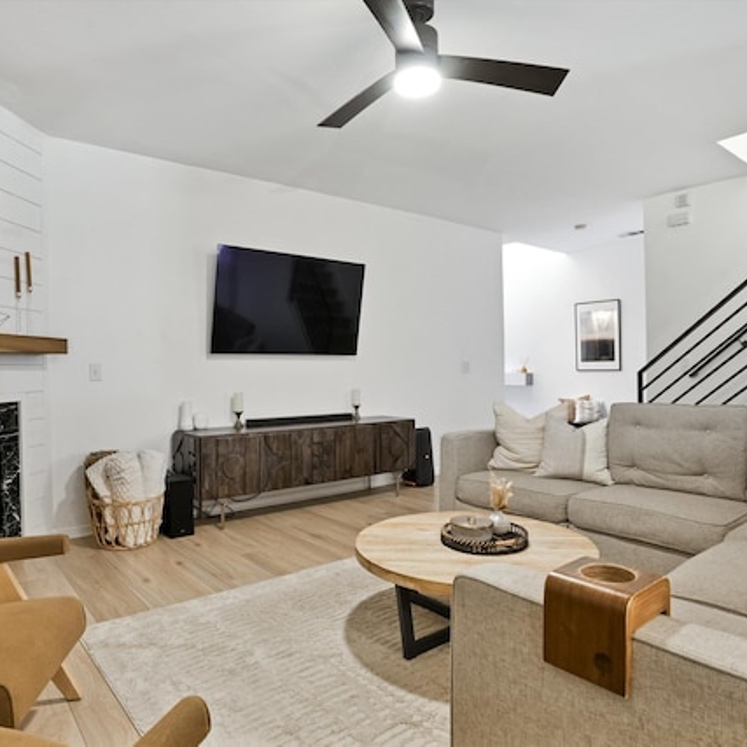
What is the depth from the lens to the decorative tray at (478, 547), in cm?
215.0
